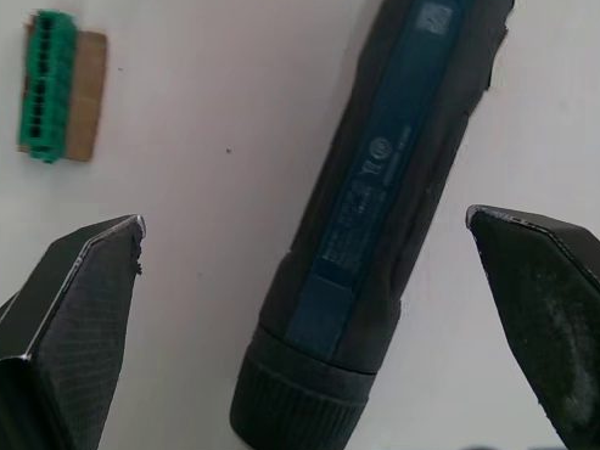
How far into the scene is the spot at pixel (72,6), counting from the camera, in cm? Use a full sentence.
The range from the camera to the spot at pixel (72,6) is 16.1 centimetres.
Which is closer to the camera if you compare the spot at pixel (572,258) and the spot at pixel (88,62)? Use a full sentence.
Between the spot at pixel (572,258) and the spot at pixel (88,62), the one more in the foreground is the spot at pixel (572,258).
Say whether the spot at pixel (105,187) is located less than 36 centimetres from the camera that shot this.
Yes.
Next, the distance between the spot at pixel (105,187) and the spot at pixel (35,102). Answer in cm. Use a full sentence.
The 3D distance between the spot at pixel (105,187) and the spot at pixel (35,102) comes to 3.5 centimetres.
